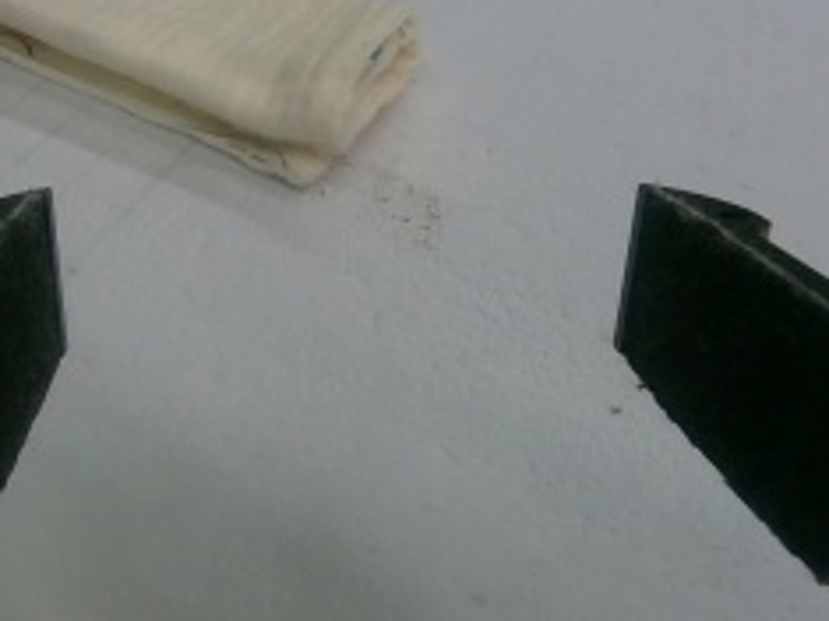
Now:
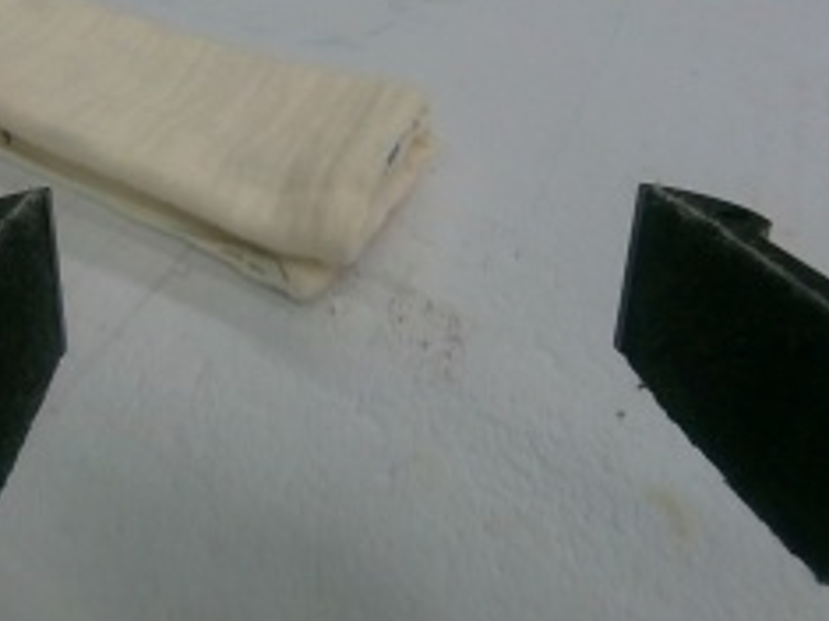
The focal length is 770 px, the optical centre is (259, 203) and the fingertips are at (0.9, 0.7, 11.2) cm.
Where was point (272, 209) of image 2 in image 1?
[265, 97]
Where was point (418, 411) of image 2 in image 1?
[398, 271]
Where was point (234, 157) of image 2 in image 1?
[233, 54]
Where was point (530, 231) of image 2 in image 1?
[503, 130]
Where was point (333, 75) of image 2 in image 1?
out of view
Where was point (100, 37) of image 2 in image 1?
out of view
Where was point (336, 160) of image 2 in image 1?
[325, 56]
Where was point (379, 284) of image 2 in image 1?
[366, 171]
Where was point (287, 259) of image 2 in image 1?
[284, 148]
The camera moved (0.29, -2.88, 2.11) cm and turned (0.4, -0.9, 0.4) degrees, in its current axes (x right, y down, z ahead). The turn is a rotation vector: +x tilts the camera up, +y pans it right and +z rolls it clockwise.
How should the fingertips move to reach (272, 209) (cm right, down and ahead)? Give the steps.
Match in image 1: (265, 97)
Lens distortion: small
With the camera's turn undone = (265, 97) rotated by (-0.4, 0.9, -0.4) degrees = (276, 102)
Disparity in y = 102 − 209 = -107 px
Pixels from centre = 102 − 203 = -101 px
Depth = (focal length × move down − pixels from centre × move ahead) / disparity = (770 × (-2.88) − (-101) × 2.11) / (-107) = (-2217.6 − (-213.11)) / (-107) = -2004.49 / (-107) = 18.7 cm
Right of the camera = (x − centre x) × depth / focal length = (272 − 259) × 18.7 / 770 = 0.3 cm
Down from the camera = (y − centre y) × depth / focal length = (209 − 203) × 18.7 / 770 = 0.1 cm
From the fingertips = (right, down, depth) − fingertips = (0.3, 0.1, 18.7) − (0.9, 0.7, 11.2) = (-0.6, -0.6, 7.5) cm
Would closing now pinch that exact spot? no
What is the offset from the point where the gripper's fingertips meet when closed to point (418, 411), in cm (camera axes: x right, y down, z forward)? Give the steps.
Match in image 1: (398, 271)
Lens distortion: small
With the camera's turn undone = (398, 271) rotated by (-0.4, 0.9, -0.4) degrees = (411, 276)
Disparity in y = 276 − 411 = -135 px
Pixels from centre = 276 − 203 = 73 px
Depth = (focal length × move down − pixels from centre × move ahead) / disparity = (770 × (-2.88) − 73 × 2.11) / (-135) = (-2217.6 − 154.03) / (-135) = -2371.63 / (-135) = 17.6 cm
Right of the camera = (x − centre x) × depth / focal length = (418 − 259) × 17.6 / 770 = 3.6 cm
Down from the camera = (y − centre y) × depth / focal length = (411 − 203) × 17.6 / 770 = 4.8 cm
From the fingertips = (right, down, depth) − fingertips = (3.6, 4.8, 17.6) − (0.9, 0.7, 11.2) = (2.7, 4.1, 6.4) cm
Would closing now pinch that exact spot? no
